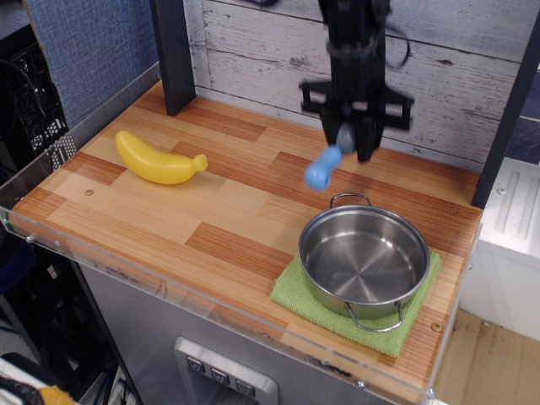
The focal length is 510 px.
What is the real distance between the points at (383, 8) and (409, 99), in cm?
7.4
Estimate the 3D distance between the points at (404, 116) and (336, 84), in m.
0.062
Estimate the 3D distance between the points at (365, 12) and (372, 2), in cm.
1.1
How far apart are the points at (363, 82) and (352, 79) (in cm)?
0.9
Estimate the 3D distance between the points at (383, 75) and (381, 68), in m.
0.010
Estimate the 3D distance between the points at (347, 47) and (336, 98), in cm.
5.0
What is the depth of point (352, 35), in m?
0.388
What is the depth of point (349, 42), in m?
0.393
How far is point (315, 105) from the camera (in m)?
0.462
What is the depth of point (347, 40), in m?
0.393
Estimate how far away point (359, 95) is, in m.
0.421
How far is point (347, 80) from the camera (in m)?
0.417
